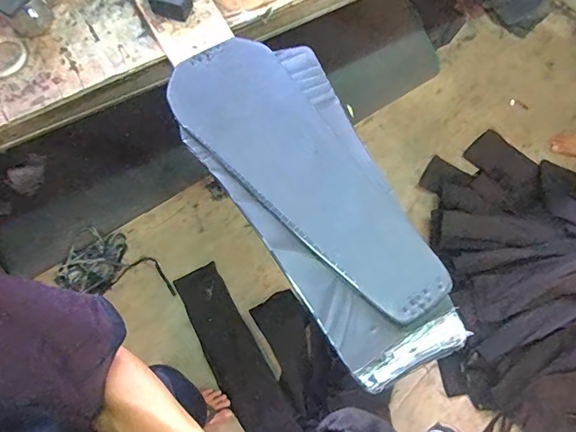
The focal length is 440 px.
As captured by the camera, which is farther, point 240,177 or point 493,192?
point 493,192

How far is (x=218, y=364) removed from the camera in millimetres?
1433

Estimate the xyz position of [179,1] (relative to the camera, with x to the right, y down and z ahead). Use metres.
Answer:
(-0.194, -0.382, 0.779)

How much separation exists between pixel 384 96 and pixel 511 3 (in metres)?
0.756

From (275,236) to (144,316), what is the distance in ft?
3.088

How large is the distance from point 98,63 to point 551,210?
149.2 cm

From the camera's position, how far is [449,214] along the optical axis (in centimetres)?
164.7

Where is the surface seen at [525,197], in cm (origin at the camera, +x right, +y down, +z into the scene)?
(84.0, -6.7, 163.9)

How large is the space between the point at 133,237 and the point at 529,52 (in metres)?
1.741

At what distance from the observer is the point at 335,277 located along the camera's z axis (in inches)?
26.07

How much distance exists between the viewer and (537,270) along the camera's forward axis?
4.718ft

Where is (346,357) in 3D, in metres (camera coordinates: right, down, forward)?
(0.080, 0.196, 0.623)

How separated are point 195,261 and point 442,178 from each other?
3.198 feet

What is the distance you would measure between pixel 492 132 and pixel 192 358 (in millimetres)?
1413

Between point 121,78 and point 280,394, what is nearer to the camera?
point 121,78

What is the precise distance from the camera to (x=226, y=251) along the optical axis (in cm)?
153.6

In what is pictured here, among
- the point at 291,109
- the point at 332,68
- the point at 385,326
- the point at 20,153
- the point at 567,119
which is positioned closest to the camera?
the point at 385,326

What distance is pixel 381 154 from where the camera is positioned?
176.5 centimetres

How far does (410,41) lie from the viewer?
1.663m

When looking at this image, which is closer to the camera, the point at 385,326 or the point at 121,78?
the point at 385,326

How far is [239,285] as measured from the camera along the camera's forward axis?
4.933ft

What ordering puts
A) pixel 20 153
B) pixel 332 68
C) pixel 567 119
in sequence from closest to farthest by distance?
1. pixel 20 153
2. pixel 332 68
3. pixel 567 119

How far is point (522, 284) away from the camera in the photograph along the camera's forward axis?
143.5cm
